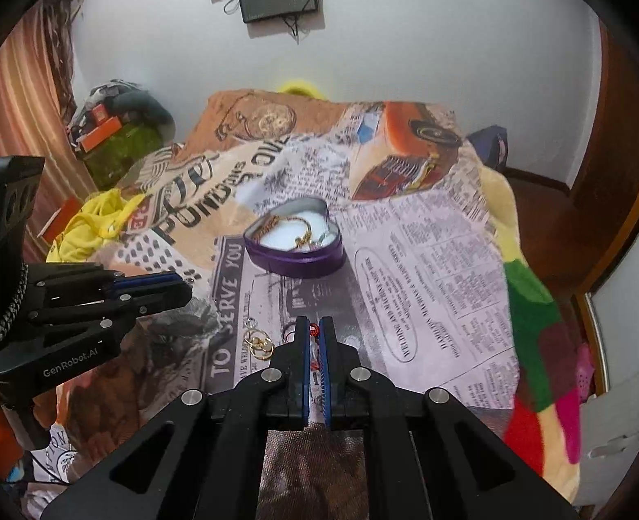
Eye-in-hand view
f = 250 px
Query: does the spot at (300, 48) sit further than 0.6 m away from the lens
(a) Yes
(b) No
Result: a
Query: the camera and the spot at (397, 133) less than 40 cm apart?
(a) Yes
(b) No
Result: b
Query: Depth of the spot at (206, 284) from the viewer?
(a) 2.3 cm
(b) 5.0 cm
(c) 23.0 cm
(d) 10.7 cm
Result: c
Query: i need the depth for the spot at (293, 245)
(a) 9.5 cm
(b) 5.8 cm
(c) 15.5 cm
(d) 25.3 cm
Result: d
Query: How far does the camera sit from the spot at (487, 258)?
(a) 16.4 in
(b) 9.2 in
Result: b
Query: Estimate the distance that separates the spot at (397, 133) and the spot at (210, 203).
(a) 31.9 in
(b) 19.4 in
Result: b
